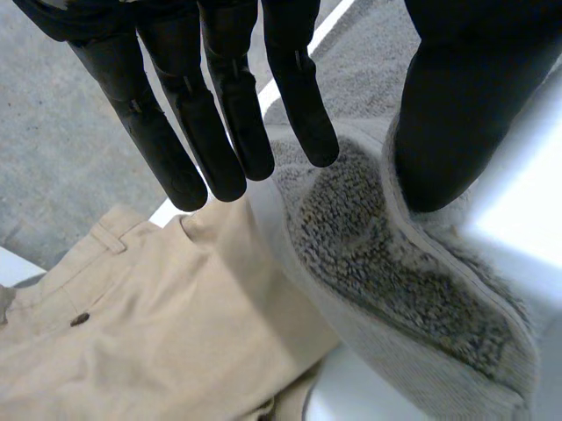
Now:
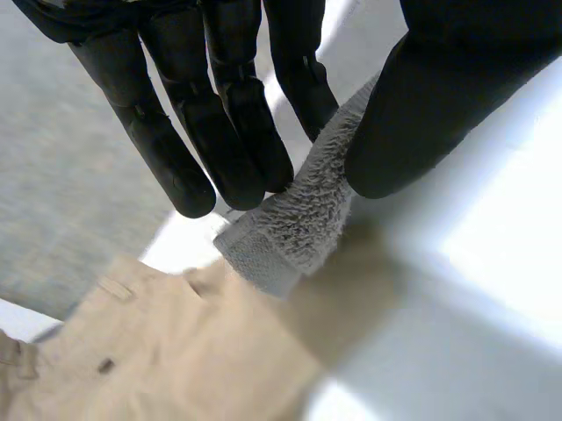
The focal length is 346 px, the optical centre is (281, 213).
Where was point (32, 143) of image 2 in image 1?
[42, 79]
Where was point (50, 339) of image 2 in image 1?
[30, 286]
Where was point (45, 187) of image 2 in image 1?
[52, 129]
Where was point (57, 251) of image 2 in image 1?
[59, 200]
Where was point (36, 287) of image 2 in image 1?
[33, 236]
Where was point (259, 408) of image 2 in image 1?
[245, 381]
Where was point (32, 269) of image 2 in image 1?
[30, 216]
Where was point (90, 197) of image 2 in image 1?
[99, 147]
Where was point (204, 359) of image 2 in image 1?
[185, 314]
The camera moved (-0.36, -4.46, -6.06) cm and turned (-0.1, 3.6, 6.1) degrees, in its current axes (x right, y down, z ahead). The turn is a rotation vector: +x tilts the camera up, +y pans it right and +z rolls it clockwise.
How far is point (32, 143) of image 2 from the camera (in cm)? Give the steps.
Match in image 1: (42, 79)
Lens distortion: small
With the camera's turn undone = (42, 79) rotated by (0.1, -3.6, -6.1) degrees = (-6, 100)
Disparity in y = 100 - 143 = -43 px
Pixels from centre = 100 - 213 = -113 px
Depth = (focal length * move down - pixels from centre * move ahead) / disparity = (346 * (-4.46) - (-113) * (-6.06)) / (-43) = (-1543.16 - 684.78) / (-43) = -2227.94 / (-43) = 51.8 cm
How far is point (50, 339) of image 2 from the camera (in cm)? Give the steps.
Match in image 1: (30, 286)
Lens distortion: small
With the camera's turn undone = (30, 286) rotated by (0.1, -3.6, -6.1) degrees = (5, 318)
Disparity in x = 5 - 50 = -45 px
Pixels from centre = 5 - 281 = -276 px
Depth = (focal length * move right - pixels from centre * move ahead) / disparity = (346 * (-0.36) - (-276) * (-6.06)) / (-45) = (-124.56 - 1672.56) / (-45) = -1797.12 / (-45) = 39.9 cm
